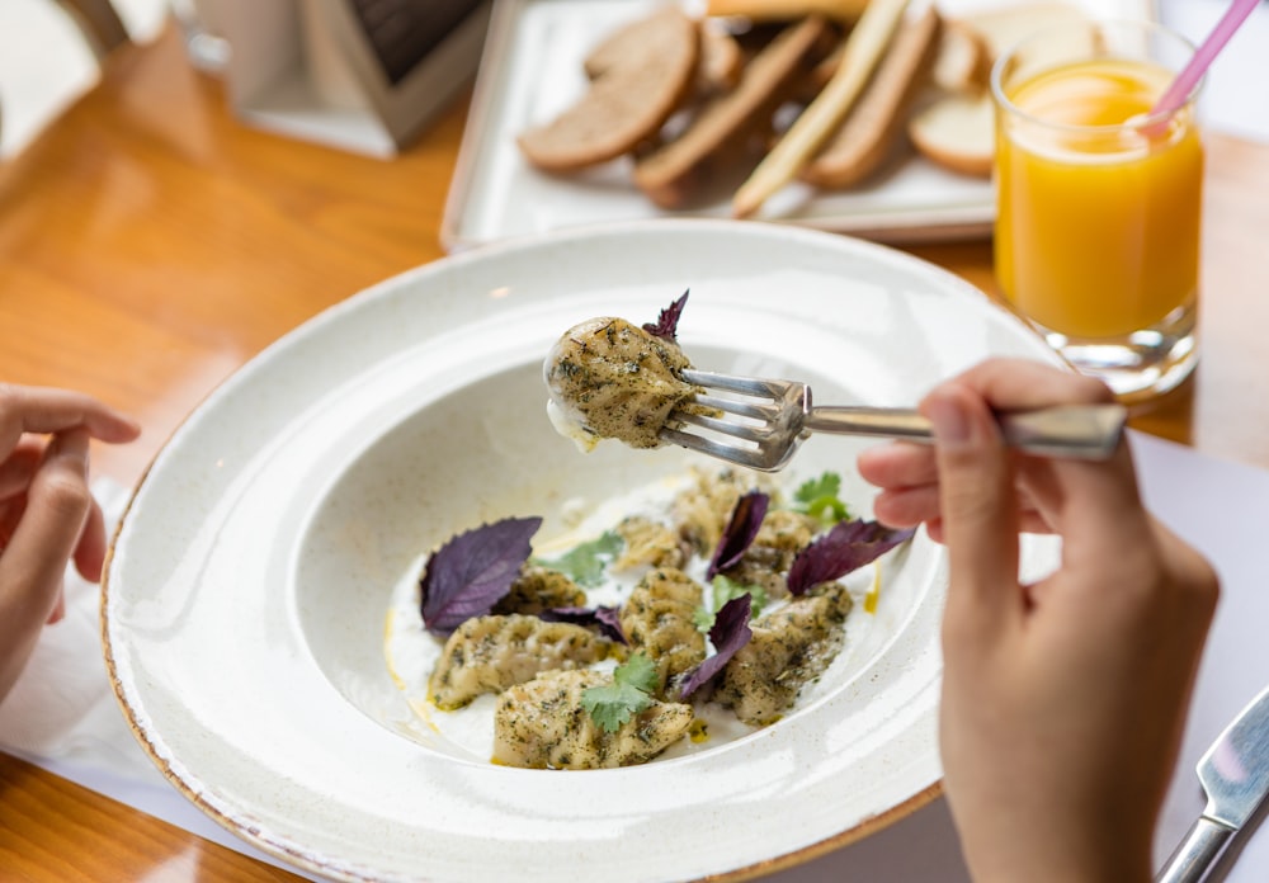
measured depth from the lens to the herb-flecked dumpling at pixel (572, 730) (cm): 65.8
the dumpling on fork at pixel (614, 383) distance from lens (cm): 66.6
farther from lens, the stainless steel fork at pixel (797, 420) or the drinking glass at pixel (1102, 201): drinking glass
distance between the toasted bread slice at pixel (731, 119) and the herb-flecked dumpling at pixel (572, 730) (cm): 37.5
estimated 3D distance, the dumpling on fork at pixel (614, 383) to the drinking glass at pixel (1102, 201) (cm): 21.5
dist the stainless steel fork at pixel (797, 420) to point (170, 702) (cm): 22.1
